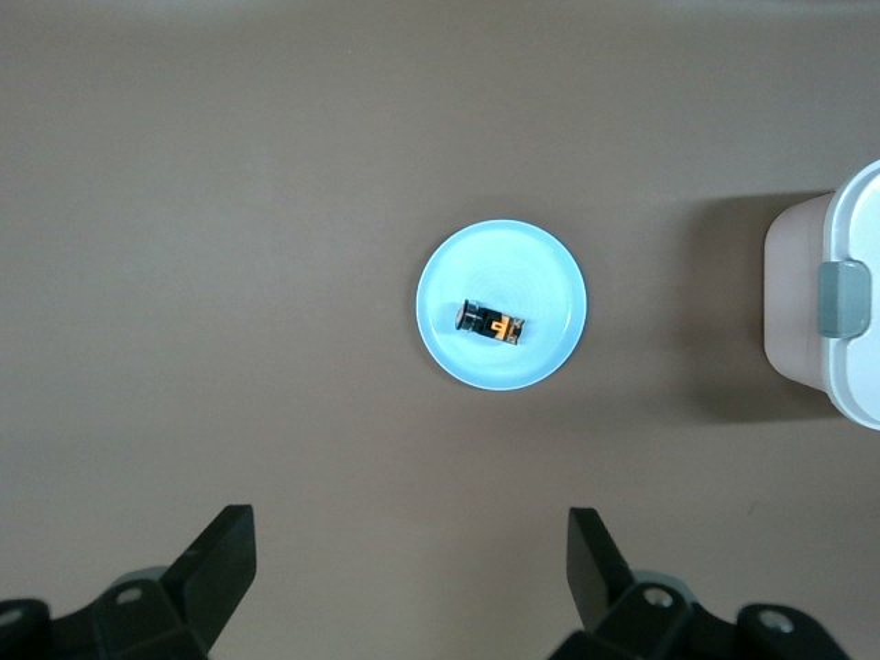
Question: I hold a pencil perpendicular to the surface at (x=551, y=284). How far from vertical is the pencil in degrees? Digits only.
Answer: 11

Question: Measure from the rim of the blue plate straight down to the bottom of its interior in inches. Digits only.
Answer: 0.6

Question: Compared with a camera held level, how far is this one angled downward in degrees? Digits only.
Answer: 85

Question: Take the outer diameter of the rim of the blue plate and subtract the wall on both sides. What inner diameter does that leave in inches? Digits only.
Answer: 6.8

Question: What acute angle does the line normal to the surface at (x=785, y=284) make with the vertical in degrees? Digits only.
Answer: 82

